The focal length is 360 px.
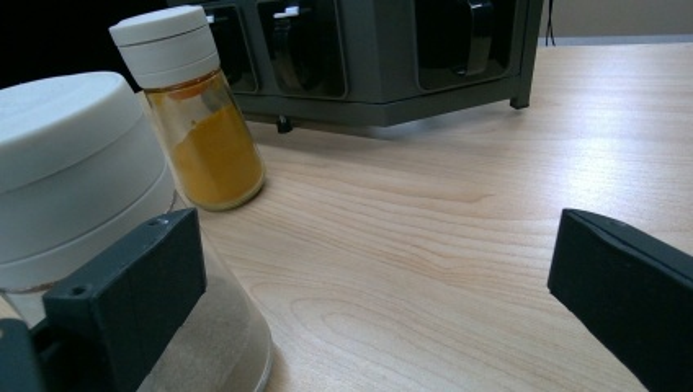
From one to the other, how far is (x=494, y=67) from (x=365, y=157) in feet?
0.35

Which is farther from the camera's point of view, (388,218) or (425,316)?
(388,218)

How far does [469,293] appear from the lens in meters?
0.15

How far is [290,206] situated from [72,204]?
0.15 m

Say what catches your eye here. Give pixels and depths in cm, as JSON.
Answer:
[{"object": "jar", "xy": [90, 213], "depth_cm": 7.3}]

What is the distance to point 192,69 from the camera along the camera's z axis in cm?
18.2

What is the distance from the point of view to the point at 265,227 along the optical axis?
20.6 cm

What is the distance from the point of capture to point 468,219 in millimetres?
185

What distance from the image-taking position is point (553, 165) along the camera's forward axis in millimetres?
211

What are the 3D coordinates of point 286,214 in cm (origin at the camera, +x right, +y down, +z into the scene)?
(-3.5, 1.1, 21.4)

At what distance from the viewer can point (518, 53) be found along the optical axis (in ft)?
0.79

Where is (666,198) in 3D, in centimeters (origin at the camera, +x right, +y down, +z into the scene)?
(15.8, 0.1, 17.5)

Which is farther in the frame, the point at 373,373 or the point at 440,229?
the point at 440,229

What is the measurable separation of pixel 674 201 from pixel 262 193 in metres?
0.23

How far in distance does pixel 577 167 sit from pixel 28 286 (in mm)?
243

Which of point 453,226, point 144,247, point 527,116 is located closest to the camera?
point 144,247

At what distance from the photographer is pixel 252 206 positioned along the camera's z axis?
0.23 meters

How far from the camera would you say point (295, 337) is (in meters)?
0.14
